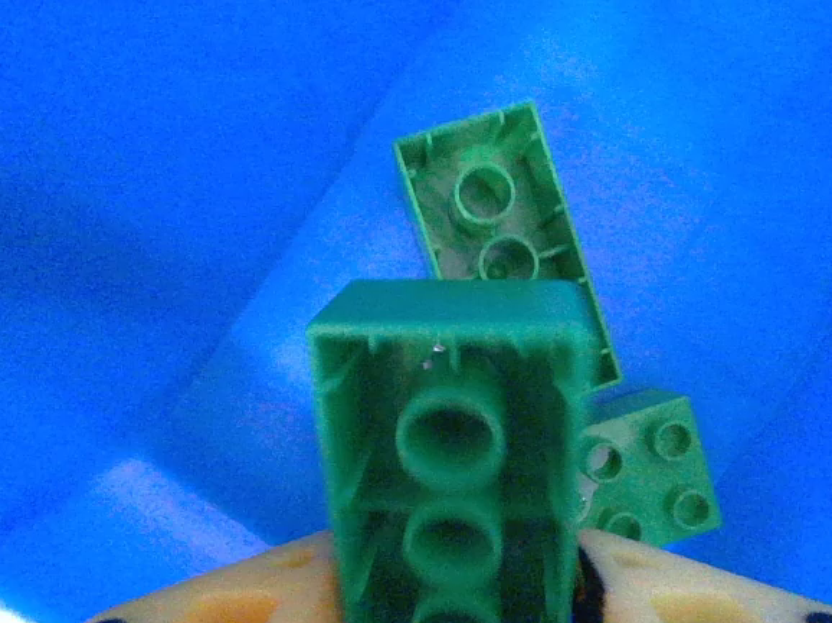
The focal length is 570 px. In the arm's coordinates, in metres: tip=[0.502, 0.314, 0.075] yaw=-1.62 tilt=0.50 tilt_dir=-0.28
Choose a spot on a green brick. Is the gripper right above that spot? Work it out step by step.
Green brick: pixel (454, 432)
Spot straight below the gripper: (463, 560)
Error right in the image ~ -0.004 m
Error up in the image ~ 0.024 m
Image right, in the arm's axes = (cos(yaw), sin(yaw)) = (cos(-1.62), sin(-1.62)) = (-0.049, -0.999)
Image up, in the arm's axes = (-sin(yaw), cos(yaw)) = (0.999, -0.049)
Move = error right * image right + error up * image up = -0.004 * (-0.049, -0.999) + 0.024 * (0.999, -0.049) = (0.024, 0.003) m
New position = tip + move = (0.502, 0.314) + (0.024, 0.003) = (0.526, 0.317) m
Distance to move = sqrt(0.024**2 + 0.003**2) = 0.024 m
Lined up (within 0.02 m)? 0.024 >= 0.02, so no
